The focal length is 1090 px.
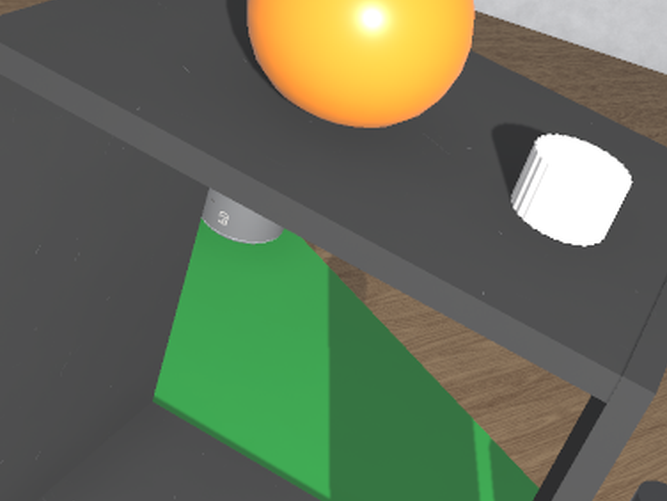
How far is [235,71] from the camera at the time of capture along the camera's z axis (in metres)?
0.429

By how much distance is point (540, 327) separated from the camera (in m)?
0.342

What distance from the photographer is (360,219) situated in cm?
36.5

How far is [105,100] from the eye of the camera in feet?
1.251

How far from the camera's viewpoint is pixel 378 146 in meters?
0.413
